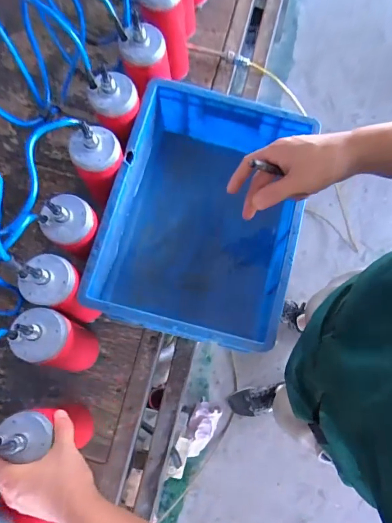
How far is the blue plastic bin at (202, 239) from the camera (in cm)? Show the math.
Opposite edges: (238, 97), (173, 335)
True size ≈ 43.3 cm
Size in the image = √((238 - 173)² + (335 - 97)²) = 247 px
Focal length ≈ 350 px
Distance from the camera = focal length · true size / size in the image = 350 · 43.3 / 247 = 61.4 cm
